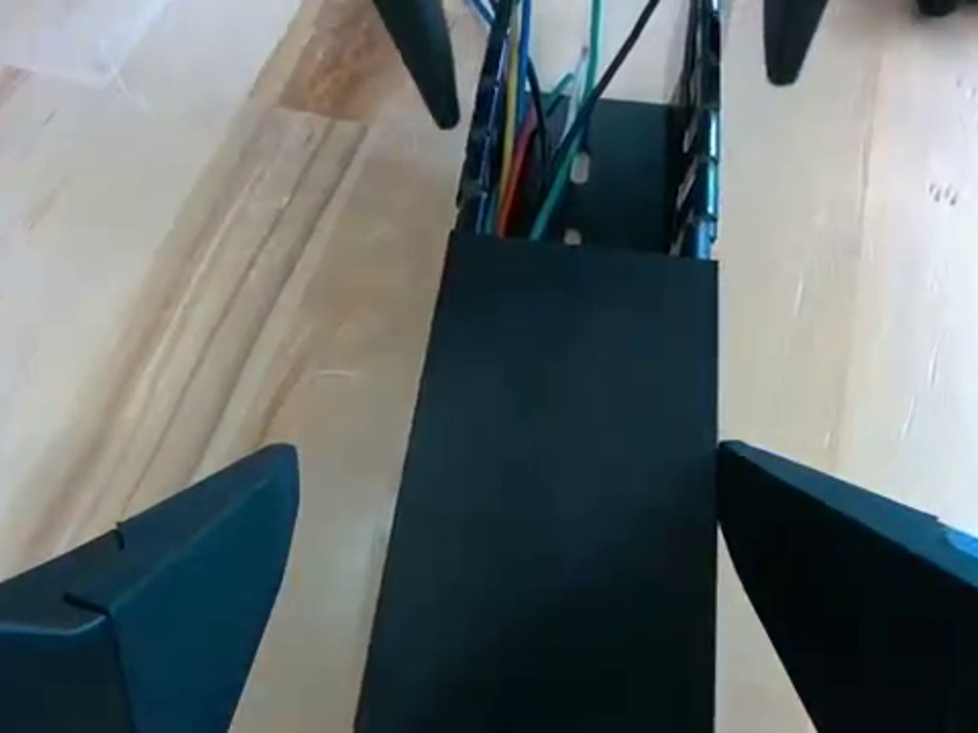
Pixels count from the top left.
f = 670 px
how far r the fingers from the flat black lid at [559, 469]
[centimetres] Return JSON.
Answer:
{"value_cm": 1.1}
